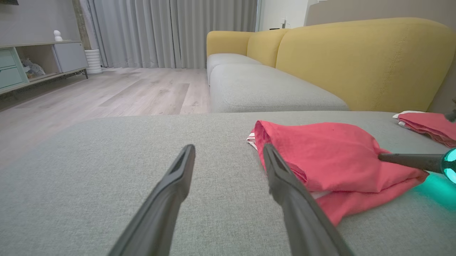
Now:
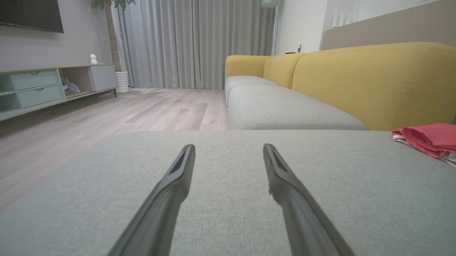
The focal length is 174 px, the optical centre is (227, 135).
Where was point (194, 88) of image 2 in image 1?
[174, 67]
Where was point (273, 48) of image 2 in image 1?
[256, 24]
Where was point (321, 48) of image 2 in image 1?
[306, 24]
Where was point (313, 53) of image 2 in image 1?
[298, 29]
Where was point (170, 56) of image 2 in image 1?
[145, 31]
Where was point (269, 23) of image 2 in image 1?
out of view
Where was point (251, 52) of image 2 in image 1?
[234, 28]
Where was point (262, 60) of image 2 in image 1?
[246, 37]
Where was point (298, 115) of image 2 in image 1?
[281, 95]
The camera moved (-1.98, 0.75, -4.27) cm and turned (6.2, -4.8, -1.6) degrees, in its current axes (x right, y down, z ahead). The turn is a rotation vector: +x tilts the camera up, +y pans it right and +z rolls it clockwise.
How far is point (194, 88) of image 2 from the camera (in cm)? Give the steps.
Same point in image 1: (174, 67)
Lens distortion: small
With the camera's turn undone = (174, 67) rotated by (-6.2, 4.8, 1.6) degrees = (193, 88)
Shift in x = 193 - 194 = -1 px, too small to triangulate
Depth ≈ 373.6 cm
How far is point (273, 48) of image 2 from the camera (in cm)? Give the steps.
Same point in image 1: (256, 24)
Lens distortion: small
With the camera's turn undone = (256, 24) rotated by (-6.2, 4.8, 1.6) degrees = (272, 48)
Shift in x = 272 - 273 = -1 px, too small to triangulate
Depth ≈ 342.5 cm
